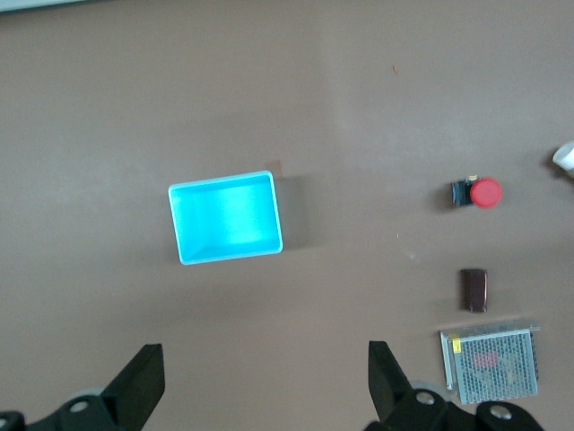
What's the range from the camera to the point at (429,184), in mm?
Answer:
517 mm
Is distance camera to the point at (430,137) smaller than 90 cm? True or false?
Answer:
True
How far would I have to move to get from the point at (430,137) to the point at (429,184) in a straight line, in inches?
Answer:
2.7 in
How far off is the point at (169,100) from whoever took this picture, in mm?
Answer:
532 mm
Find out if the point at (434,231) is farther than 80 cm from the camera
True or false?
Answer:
False
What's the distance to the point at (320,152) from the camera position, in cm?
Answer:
52.4 cm
